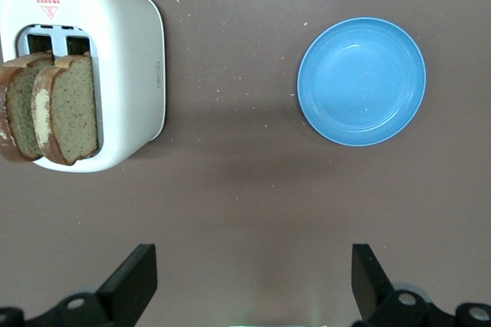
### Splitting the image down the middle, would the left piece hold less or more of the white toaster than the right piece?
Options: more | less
more

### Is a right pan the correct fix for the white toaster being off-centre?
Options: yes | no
no

